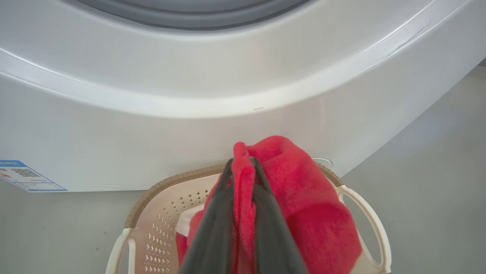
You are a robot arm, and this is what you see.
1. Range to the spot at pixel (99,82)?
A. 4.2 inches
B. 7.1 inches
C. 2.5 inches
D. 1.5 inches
B
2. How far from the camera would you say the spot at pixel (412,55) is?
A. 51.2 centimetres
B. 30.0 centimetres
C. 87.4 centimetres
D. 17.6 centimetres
D
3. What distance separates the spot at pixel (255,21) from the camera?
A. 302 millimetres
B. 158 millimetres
B
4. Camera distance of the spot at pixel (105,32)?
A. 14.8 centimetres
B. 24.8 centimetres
A
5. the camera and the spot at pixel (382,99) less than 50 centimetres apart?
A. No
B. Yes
B
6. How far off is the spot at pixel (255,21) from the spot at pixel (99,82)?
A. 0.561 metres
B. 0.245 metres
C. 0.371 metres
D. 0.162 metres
D
